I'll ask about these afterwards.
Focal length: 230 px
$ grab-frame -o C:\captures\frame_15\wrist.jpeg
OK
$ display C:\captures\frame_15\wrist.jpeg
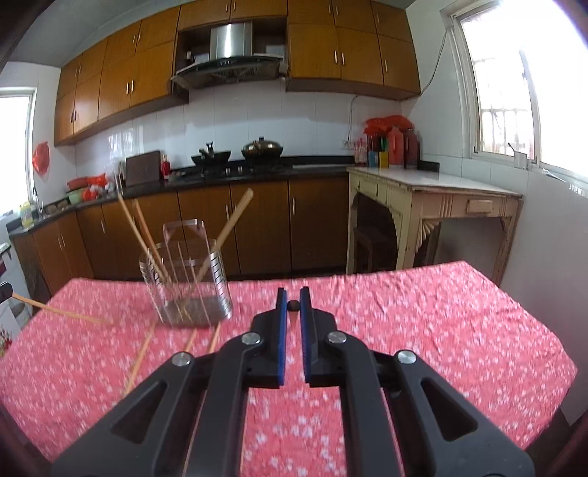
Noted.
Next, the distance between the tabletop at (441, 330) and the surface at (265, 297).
Approximately 33 centimetres.

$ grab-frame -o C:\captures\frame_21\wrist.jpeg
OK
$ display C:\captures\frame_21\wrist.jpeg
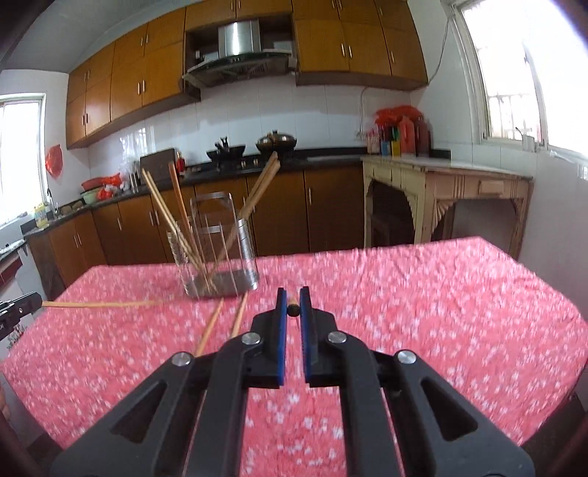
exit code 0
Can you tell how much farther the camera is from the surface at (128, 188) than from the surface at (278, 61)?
Approximately 49 centimetres.

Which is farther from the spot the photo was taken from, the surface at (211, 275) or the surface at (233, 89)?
The surface at (233, 89).

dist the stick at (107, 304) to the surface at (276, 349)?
Approximately 48 centimetres.

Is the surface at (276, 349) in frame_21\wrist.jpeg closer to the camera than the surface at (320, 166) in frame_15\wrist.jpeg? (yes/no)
Yes.

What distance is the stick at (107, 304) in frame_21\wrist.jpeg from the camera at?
Approximately 34 centimetres.

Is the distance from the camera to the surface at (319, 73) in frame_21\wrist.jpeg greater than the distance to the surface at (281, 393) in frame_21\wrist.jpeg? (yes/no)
Yes.

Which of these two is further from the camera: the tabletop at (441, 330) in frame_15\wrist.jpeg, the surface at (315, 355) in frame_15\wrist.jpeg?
The tabletop at (441, 330) in frame_15\wrist.jpeg.

